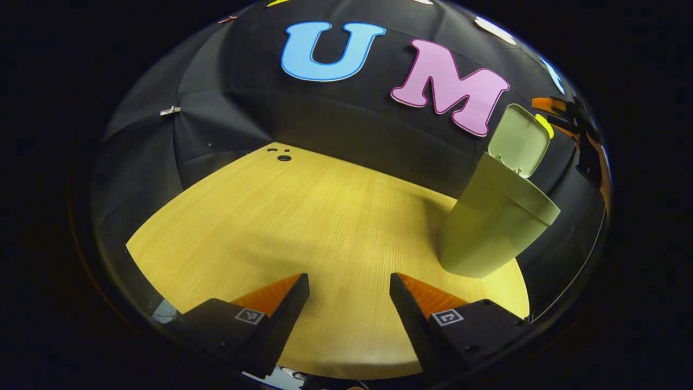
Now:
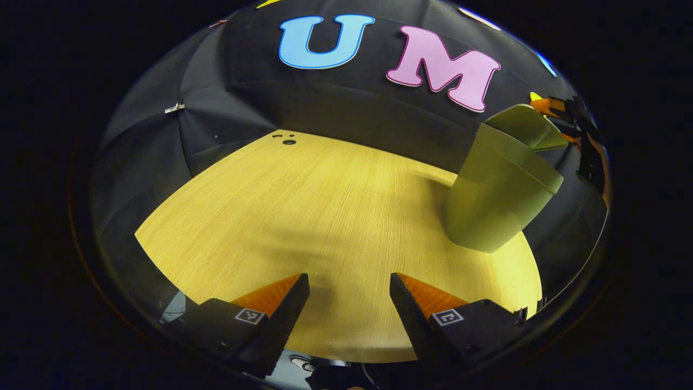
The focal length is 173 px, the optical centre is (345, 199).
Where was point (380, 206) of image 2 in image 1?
[376, 231]
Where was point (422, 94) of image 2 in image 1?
[426, 116]
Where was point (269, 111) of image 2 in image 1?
[265, 122]
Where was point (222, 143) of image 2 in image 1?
[215, 152]
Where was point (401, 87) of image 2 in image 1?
[405, 107]
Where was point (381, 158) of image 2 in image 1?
[378, 178]
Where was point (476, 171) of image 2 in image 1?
[474, 200]
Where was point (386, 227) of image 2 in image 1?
[382, 253]
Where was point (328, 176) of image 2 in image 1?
[325, 197]
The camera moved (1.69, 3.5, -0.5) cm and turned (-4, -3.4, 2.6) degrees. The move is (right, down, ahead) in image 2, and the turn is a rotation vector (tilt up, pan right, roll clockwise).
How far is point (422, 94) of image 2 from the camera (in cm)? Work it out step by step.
Same point in image 1: (426, 116)
Lens distortion: too large to triangulate
Depth ~ 40.8 cm
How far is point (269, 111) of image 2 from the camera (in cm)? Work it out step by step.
Same point in image 1: (265, 122)
Lens distortion: too large to triangulate
Depth ~ 58.9 cm
